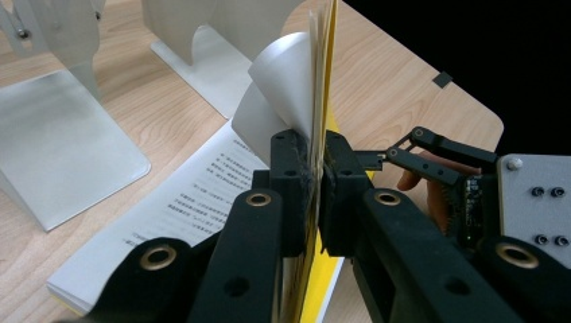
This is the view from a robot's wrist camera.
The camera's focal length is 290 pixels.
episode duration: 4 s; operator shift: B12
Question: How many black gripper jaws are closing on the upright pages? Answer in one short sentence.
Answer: There are two black gripper jaws.

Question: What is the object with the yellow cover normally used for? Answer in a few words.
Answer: Reading

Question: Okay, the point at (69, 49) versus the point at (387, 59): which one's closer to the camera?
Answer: the point at (69, 49)

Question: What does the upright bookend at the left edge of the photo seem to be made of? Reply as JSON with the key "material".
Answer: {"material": "metal"}

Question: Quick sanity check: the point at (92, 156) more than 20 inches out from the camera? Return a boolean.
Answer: false

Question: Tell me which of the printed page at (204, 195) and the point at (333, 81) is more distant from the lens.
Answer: the point at (333, 81)

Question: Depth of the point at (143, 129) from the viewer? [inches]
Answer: approx. 10.3 inches

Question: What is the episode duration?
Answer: 4 s

